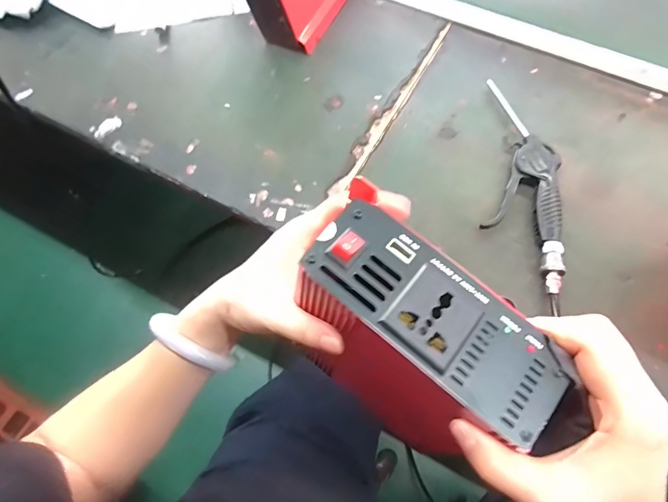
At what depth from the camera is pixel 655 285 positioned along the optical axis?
1.359ft

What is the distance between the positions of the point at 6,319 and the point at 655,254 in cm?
151.5

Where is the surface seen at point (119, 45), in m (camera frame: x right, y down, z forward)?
(-0.290, -0.279, 0.601)

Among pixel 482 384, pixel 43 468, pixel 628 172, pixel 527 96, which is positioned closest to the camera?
pixel 482 384

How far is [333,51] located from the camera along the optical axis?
1.888 feet

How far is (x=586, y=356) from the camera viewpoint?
199 millimetres

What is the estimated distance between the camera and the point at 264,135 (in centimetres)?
53.8

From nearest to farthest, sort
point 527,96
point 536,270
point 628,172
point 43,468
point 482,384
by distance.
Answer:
point 482,384
point 43,468
point 536,270
point 628,172
point 527,96

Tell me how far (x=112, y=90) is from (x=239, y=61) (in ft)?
0.539

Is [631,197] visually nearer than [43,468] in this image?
No

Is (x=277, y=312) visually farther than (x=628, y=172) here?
No

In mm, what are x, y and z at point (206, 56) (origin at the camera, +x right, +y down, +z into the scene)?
(-173, -265, 591)

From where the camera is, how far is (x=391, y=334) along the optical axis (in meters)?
0.206

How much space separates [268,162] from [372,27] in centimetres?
25.3

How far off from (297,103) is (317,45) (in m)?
0.097

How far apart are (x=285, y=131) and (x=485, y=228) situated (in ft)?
0.889

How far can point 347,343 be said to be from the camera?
0.547 metres

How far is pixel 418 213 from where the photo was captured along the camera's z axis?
1.511ft

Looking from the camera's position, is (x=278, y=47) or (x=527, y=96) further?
(x=278, y=47)

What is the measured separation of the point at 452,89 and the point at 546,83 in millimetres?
121

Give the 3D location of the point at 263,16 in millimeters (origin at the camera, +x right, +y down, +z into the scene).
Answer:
(-90, -304, 557)

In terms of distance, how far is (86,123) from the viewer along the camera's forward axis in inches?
21.40

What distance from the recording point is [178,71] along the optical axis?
0.585 meters
